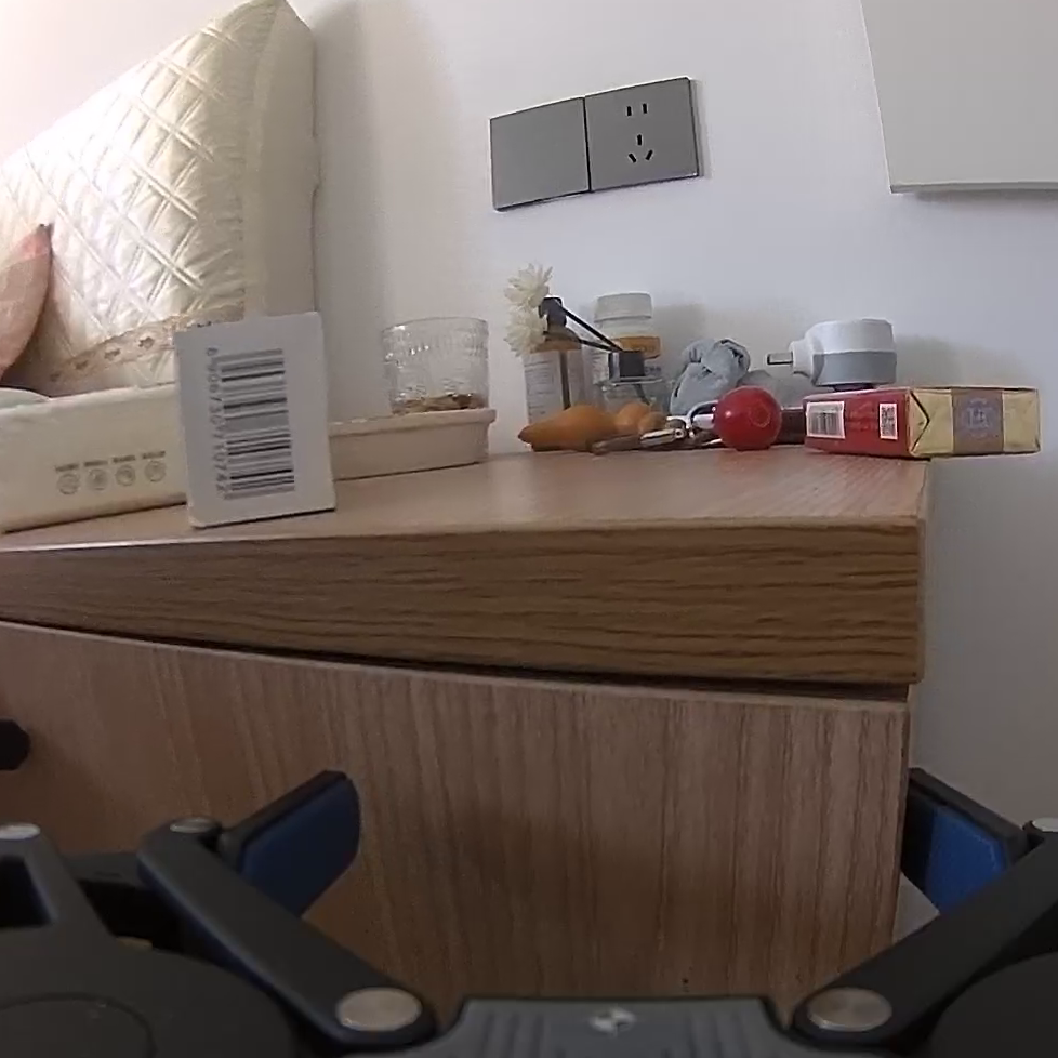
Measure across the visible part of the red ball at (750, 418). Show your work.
Actual size ≈ 3.1 cm
Endpoints: (713, 418), (781, 418)
Apparent size = 781 − 713 = 68 px
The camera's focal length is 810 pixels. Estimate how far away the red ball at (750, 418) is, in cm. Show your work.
Depth = focal length × actual size / apparent size = 810 × 3.1 / 68 = 36.9 cm
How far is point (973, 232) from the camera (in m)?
0.481
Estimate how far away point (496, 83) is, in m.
0.577
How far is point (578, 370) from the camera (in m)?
0.555
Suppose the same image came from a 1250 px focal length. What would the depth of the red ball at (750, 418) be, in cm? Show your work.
Depth = focal length × actual size / apparent size = 1250 × 3.1 / 68 = 57.0 cm
